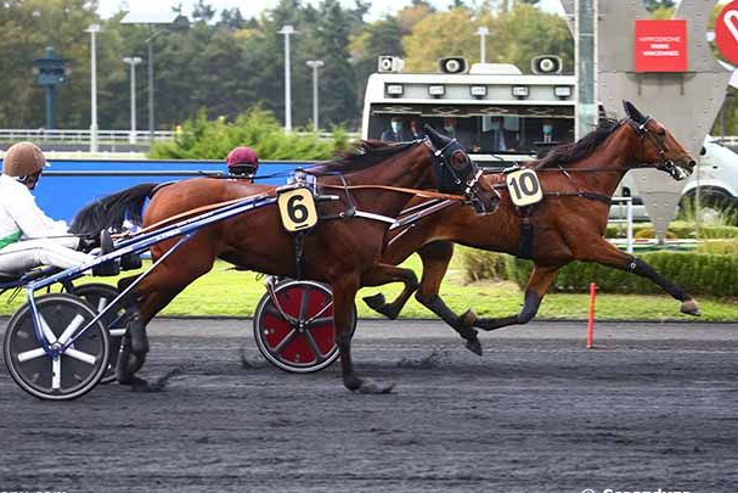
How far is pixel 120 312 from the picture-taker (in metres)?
8.41

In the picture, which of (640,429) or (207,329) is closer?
(640,429)

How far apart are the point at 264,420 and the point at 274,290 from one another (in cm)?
192

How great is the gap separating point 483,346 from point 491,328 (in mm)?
1070

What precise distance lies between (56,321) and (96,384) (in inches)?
17.5

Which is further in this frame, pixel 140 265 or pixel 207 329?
pixel 207 329

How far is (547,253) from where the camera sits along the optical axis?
1009 cm

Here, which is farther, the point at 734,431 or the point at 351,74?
the point at 351,74

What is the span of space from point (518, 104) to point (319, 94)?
2026 inches

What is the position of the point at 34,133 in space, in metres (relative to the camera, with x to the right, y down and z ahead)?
(-12.54, -4.24, 49.63)

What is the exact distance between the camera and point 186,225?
8211 millimetres

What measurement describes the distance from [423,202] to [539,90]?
9827mm

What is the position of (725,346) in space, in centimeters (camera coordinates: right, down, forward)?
(303, 85, 1126)

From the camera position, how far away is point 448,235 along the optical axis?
9.93m

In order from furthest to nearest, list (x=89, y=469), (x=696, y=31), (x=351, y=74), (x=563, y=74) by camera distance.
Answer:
(x=351, y=74) → (x=563, y=74) → (x=696, y=31) → (x=89, y=469)

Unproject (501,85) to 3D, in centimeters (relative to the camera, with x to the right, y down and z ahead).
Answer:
(189, -229, 1887)

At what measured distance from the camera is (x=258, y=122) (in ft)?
78.2

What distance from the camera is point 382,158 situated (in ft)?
29.1

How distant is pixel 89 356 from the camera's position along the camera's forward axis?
7.97 metres

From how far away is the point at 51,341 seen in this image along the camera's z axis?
25.9 feet

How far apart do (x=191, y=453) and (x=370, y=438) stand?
0.98 meters

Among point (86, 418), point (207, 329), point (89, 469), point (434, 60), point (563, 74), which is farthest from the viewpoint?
point (434, 60)

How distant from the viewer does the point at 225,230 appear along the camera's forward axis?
27.5 feet
